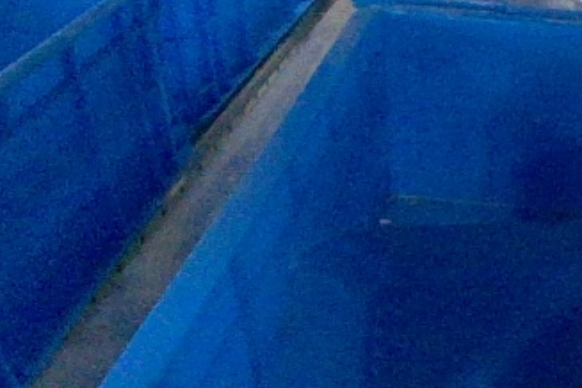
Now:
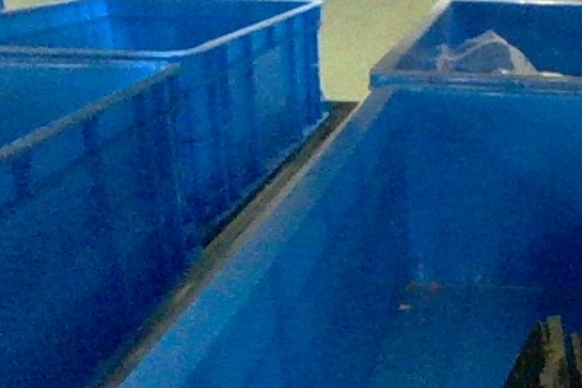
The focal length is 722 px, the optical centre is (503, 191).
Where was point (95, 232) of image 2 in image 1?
[81, 152]
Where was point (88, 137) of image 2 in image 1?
[65, 63]
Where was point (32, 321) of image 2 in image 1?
[27, 246]
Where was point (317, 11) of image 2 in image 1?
out of view
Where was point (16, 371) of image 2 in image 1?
[16, 292]
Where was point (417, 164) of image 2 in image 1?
[398, 84]
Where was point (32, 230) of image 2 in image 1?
[18, 162]
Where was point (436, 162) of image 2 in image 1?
[418, 83]
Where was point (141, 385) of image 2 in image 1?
out of view
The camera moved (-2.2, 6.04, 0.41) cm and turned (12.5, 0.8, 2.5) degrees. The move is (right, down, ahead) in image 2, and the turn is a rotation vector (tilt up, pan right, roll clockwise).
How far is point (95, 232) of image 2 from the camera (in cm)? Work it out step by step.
In image 1: (81, 152)
Lens distortion: small
With the camera's turn undone = (81, 152) rotated by (-12.5, -0.8, -2.5) degrees = (63, 330)
Disparity in y = 330 − 232 = 98 px
Pixels from centre = 330 − 191 = 139 px
Depth = (focal length × move down − pixels from centre × move ahead) ÷ disparity = (722 × 6.04 − 139 × 0.41) ÷ 98 = (4360.88 − 56.99) ÷ 98 = 4303.89 ÷ 98 = 43.9 cm
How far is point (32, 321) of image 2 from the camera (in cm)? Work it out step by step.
In image 1: (27, 246)
Lens distortion: small
With the camera's turn undone = (27, 246) rotated by (-12.5, -0.8, -2.5) degrees = (-3, 434)
Disparity in y = 434 − 321 = 113 px
Pixels from centre = 434 − 191 = 243 px
Depth = (focal length × move down − pixels from centre × move ahead) ÷ disparity = (722 × 6.04 − 243 × 0.41) ÷ 113 = (4360.88 − 99.63) ÷ 113 = 4261.25 ÷ 113 = 37.7 cm
